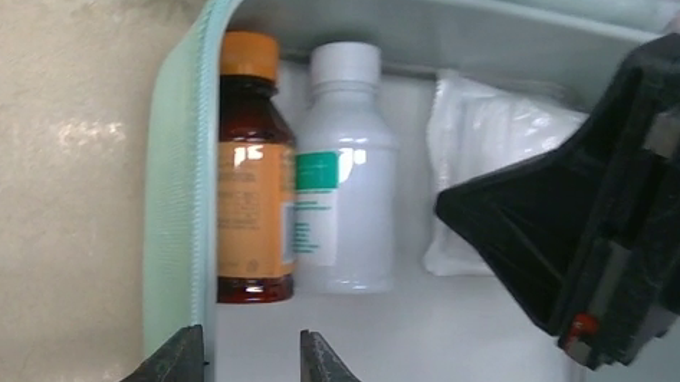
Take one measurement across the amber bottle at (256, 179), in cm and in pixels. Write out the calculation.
Actual span ≈ 9.8 cm
Edge pixels: (256, 32), (256, 303)
Span in the image = 303 - 32 = 271 px
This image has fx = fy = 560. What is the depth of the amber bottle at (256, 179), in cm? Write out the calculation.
Depth = focal length * actual span / span in the image = 560 * 9.8 / 271 = 20.3 cm
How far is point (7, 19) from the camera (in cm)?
21.1
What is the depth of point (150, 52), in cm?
23.1
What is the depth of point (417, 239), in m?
0.278
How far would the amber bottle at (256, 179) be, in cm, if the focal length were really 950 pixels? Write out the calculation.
Depth = focal length * actual span / span in the image = 950 * 9.8 / 271 = 34.4 cm
